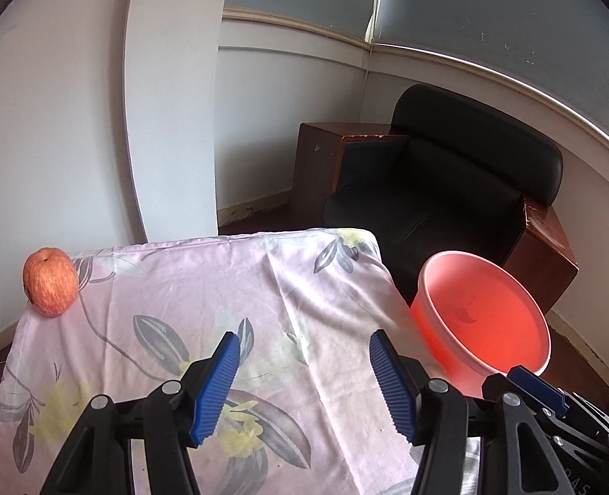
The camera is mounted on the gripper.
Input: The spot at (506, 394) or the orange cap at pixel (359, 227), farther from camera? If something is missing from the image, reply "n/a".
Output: n/a
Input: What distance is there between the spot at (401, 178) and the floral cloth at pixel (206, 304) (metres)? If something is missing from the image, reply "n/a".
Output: 1.00 meters.
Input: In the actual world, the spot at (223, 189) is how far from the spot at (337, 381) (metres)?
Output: 1.11 meters.
